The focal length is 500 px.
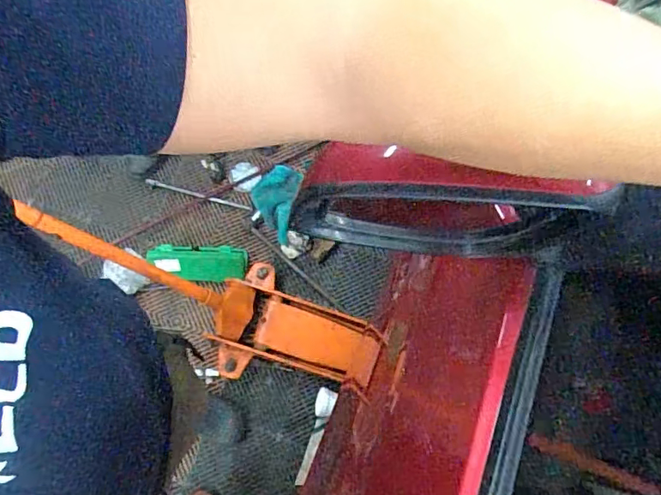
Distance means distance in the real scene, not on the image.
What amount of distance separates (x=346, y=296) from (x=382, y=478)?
0.510m

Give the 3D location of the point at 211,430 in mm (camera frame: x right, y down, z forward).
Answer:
(-340, 521, 1408)

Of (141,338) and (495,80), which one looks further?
(141,338)

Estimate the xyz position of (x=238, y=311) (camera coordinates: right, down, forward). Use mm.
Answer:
(-254, 177, 1373)

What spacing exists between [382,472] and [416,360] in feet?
1.018

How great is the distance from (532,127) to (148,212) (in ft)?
5.042

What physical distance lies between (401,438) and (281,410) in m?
0.341

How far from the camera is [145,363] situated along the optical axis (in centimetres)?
59.5

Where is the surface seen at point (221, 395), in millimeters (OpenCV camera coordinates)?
(-315, 428, 1432)

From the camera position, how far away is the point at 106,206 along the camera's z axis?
1.581 m

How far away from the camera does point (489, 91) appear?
231mm

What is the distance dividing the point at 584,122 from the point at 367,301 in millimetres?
1299

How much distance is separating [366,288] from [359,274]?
46 mm

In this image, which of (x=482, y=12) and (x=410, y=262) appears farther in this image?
(x=410, y=262)

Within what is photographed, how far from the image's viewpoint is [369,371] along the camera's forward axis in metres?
1.406

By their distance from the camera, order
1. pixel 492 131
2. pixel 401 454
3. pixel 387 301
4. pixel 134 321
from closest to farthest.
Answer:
pixel 492 131, pixel 134 321, pixel 401 454, pixel 387 301

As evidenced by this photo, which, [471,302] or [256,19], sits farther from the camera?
[471,302]

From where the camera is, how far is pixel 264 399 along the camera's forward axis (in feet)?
4.721

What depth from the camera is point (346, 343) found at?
54.96 inches

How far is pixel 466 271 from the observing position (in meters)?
1.409

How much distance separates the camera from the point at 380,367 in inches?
55.15

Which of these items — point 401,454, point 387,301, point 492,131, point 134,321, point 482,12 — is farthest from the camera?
point 387,301

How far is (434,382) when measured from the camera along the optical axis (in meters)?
1.381
